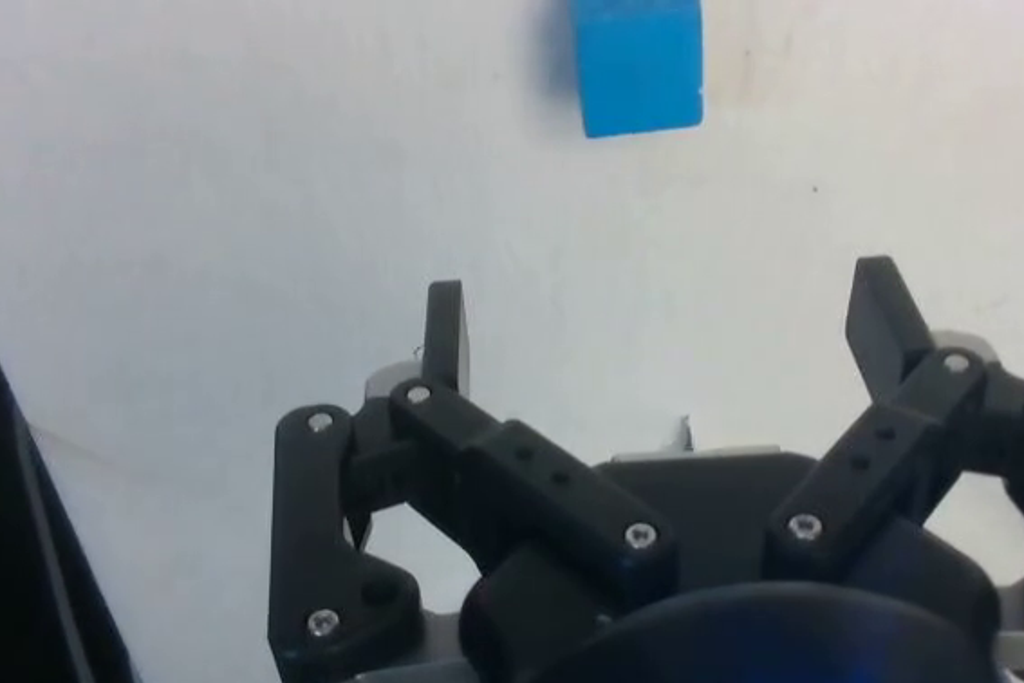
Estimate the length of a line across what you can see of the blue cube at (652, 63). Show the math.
Physical span ≈ 4.8 cm
Opposite edges: (579, 69), (702, 60)
Apparent span = √((702 − 579)² + (69 − 60)²) = 123 px
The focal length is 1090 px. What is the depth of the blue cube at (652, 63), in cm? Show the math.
Depth = focal length × physical span / apparent span = 1090 × 4.8 / 123 = 42.5 cm
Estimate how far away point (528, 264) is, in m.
0.555
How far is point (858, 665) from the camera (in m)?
0.113
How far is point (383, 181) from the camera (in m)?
0.523
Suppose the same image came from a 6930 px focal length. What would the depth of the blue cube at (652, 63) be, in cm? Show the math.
Depth = focal length × physical span / apparent span = 6930 × 4.8 / 123 = 270.4 cm
